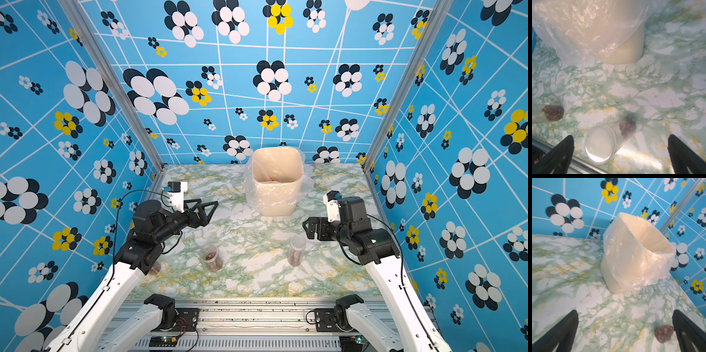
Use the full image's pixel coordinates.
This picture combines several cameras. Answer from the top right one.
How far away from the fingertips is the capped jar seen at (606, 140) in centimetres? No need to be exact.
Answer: ~8 cm
